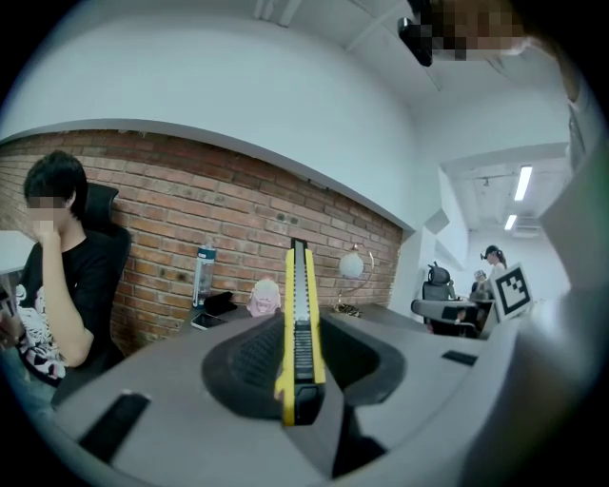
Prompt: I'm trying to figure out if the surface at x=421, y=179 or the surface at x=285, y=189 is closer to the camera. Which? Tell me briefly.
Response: That's the surface at x=285, y=189.

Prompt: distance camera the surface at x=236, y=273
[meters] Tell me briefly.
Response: 0.595m.

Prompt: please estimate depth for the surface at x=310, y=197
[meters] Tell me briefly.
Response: The surface at x=310, y=197 sits about 0.741m away.

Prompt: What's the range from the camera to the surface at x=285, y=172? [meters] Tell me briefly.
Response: Estimated at 0.671m.

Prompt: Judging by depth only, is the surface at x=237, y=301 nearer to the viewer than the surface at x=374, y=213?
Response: yes

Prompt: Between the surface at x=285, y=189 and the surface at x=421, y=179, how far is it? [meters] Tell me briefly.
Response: 1.307m or so.

